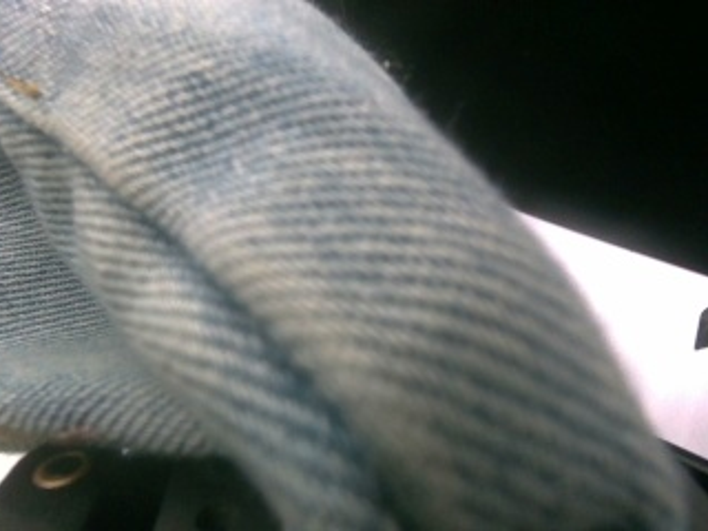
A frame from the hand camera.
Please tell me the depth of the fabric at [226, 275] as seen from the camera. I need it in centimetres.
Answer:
6.1
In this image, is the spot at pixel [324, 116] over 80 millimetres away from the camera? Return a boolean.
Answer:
false
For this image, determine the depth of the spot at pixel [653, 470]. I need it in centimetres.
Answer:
5.8
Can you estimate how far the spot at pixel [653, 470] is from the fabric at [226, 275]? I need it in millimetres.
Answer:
57
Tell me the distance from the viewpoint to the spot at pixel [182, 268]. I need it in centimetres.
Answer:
6.5
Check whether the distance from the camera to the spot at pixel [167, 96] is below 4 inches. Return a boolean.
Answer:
true
